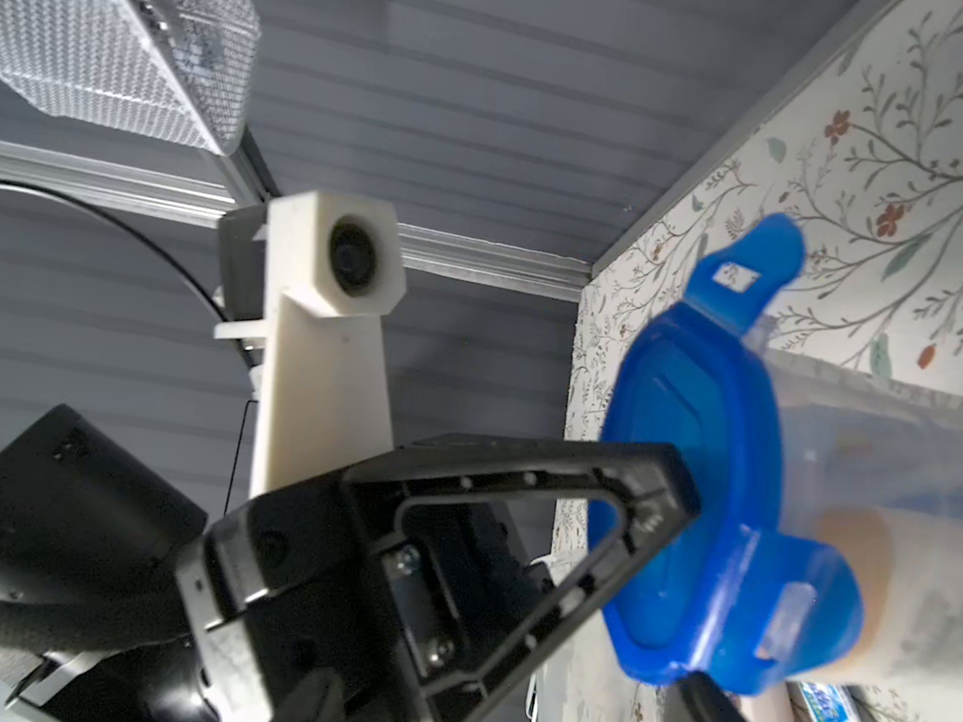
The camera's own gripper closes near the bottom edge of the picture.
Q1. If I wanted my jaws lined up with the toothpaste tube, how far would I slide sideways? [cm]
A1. right 14.0

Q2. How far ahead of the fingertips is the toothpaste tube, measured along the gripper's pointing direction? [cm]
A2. 10.5

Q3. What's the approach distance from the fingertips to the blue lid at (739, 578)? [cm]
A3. 1.8

